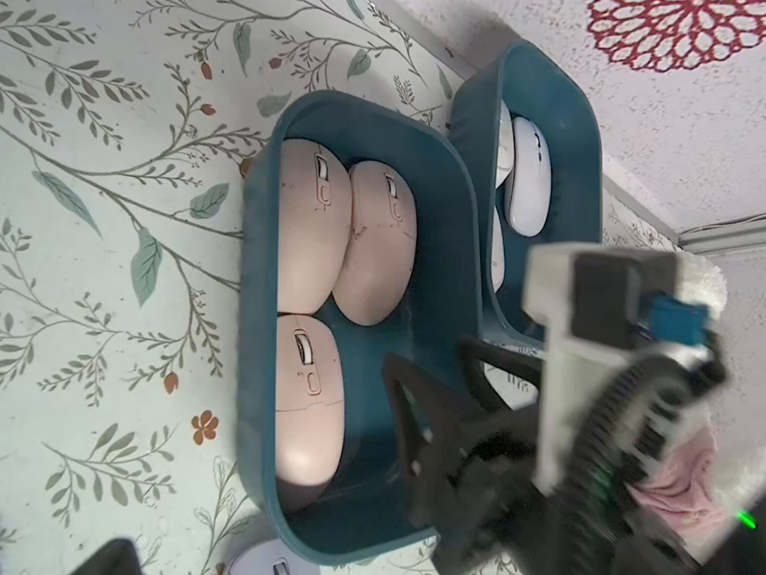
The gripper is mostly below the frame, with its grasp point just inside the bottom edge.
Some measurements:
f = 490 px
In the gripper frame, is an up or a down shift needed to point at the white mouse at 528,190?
down
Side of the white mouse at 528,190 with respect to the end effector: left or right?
right
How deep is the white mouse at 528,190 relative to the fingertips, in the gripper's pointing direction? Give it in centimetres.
40.6 cm
